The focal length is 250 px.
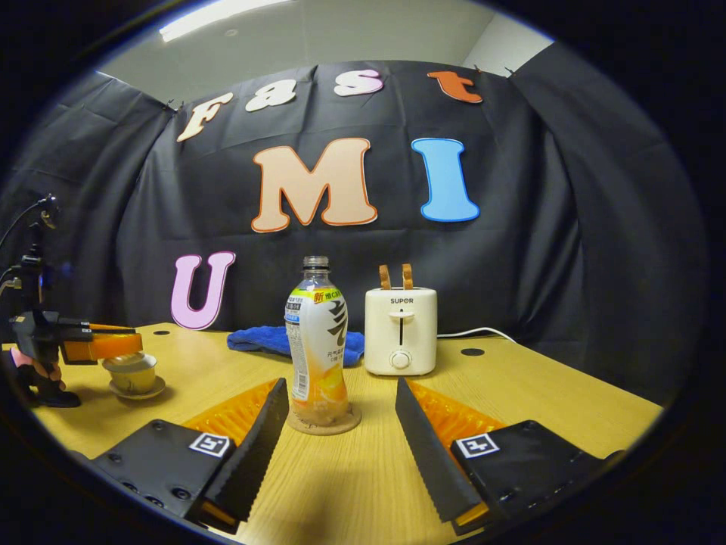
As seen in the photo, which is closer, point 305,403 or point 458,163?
point 305,403

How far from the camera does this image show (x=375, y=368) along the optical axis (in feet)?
1.240

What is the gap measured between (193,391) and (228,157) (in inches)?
33.27

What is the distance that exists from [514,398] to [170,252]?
1.095 meters

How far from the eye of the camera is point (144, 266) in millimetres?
733

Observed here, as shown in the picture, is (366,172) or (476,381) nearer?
(476,381)

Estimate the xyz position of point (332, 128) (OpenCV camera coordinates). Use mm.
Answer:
(-90, -524, 645)

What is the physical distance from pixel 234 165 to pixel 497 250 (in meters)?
0.882

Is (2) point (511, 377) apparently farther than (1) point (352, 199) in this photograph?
No

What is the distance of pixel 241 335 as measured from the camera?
0.465 meters

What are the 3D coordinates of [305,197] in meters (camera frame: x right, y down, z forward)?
(-0.159, -0.240, 0.643)

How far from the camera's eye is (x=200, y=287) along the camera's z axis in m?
0.693

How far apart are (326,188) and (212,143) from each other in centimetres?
60.1

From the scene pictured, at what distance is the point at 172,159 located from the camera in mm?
739

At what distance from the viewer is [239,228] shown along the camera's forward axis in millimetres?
678

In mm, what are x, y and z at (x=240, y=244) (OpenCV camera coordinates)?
(-375, -102, 677)

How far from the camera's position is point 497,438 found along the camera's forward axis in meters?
0.062

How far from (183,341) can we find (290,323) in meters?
0.548

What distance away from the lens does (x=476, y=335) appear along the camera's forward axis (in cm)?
60.1

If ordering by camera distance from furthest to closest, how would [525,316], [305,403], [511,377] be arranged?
1. [525,316]
2. [511,377]
3. [305,403]

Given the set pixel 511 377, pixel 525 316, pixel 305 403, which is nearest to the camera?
pixel 305 403

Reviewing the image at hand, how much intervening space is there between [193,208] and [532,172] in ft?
3.726

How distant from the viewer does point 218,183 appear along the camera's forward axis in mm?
694
